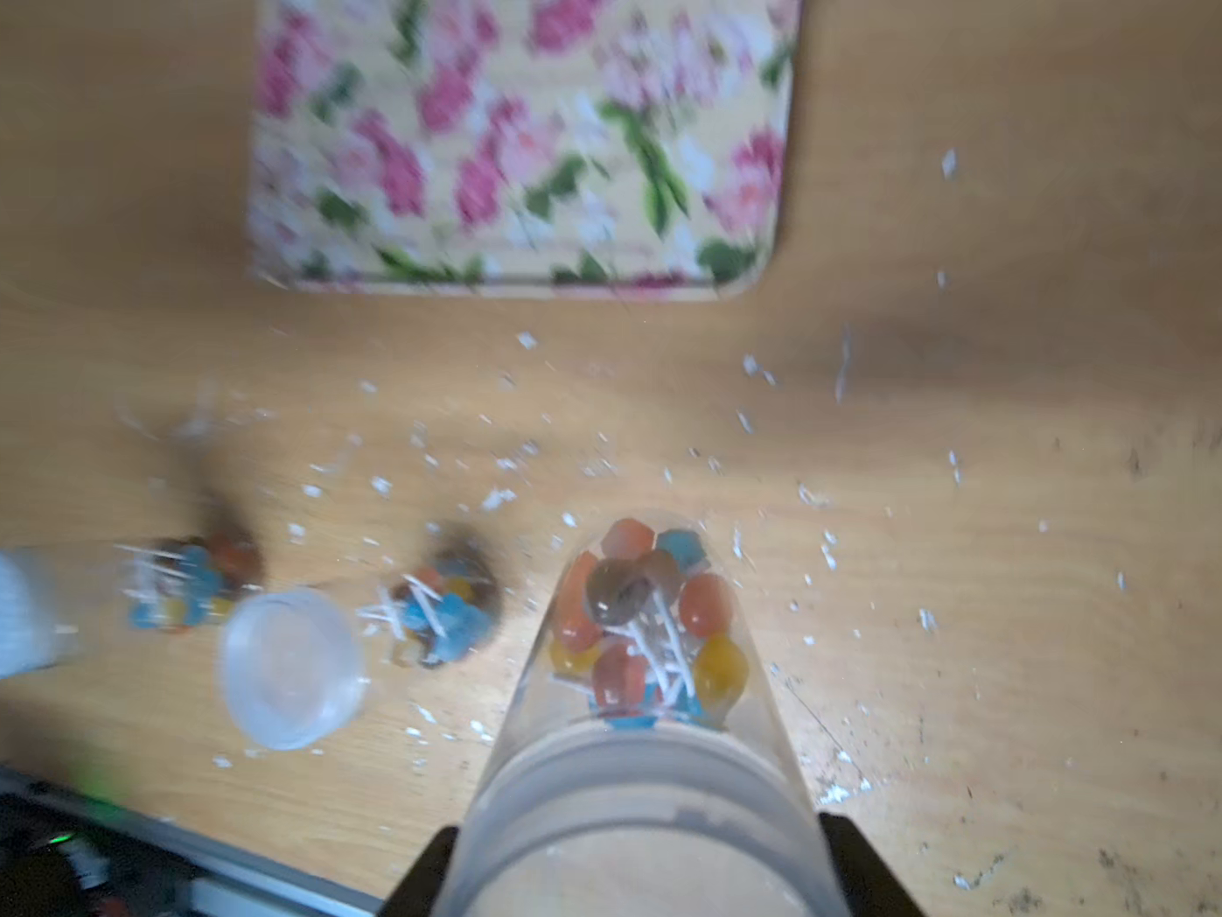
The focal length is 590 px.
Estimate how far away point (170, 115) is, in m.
0.374
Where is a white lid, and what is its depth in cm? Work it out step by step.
Position in the image: (293, 687)
Edge pixels: (220, 680), (360, 659)
Span in pixels = √((360 - 220)² + (680 - 659)²) = 142 px
Real span ≈ 5.7 cm
Distance from the camera = focal length · real span / span in pixels = 590 · 5.7 / 142 = 23.7 cm
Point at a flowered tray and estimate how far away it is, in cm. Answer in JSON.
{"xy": [497, 147], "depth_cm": 30.6}
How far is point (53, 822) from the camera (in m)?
0.418
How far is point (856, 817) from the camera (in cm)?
27.3
